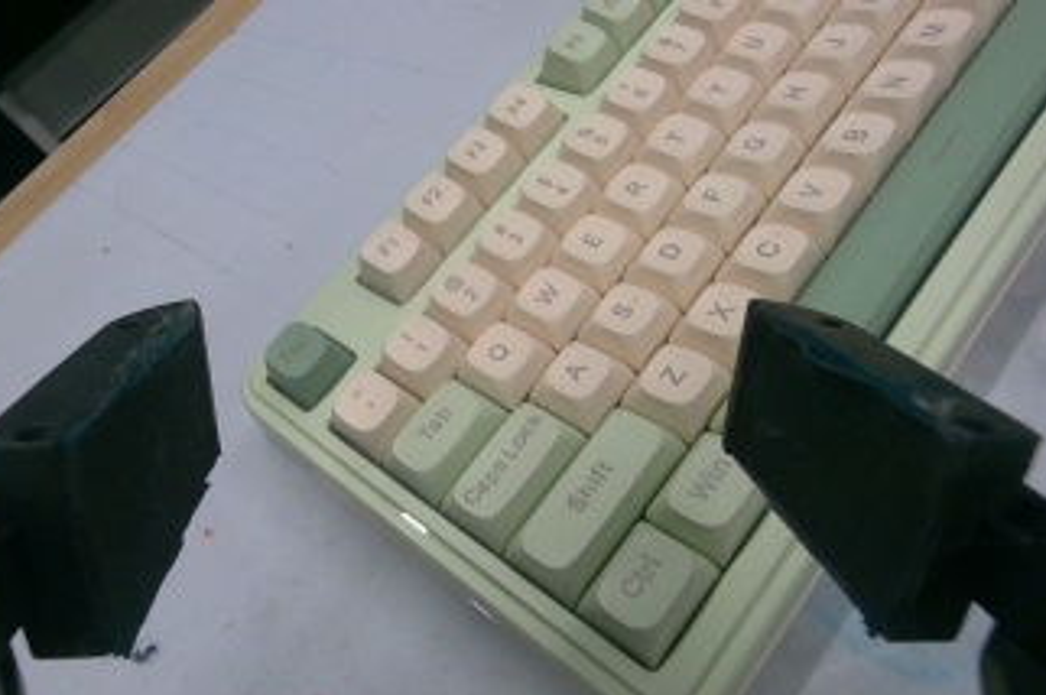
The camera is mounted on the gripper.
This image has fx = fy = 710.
For the Ctrl key at [644, 599], the width is 17 millimeters.
A straight line from the keyboard at [820, 154] to the Ctrl key at [644, 599] would be 115 millimeters long.
Relative to the camera, the keyboard at [820, 154] sits at a depth of 167 millimeters.
